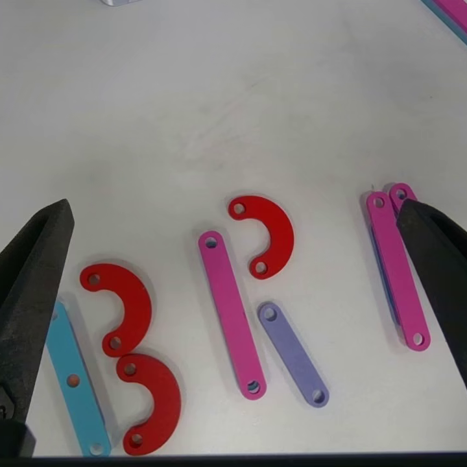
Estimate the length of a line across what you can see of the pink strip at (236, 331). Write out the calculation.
Physical span ~ 13.2 cm
Endpoints: (207, 231), (256, 399)
Span in the image = sqrt((256 - 207)**2 + (399 - 231)**2) = 175 px
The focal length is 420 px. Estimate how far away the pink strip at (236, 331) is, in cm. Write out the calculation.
Distance = focal length * physical span / span in the image = 420 * 13.2 / 175 = 31.7 cm
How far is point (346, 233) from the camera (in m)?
0.35
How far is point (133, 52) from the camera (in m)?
0.36
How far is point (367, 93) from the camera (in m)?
0.37
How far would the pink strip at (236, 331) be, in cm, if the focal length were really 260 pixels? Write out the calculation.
Distance = focal length * physical span / span in the image = 260 * 13.2 / 175 = 19.6 cm
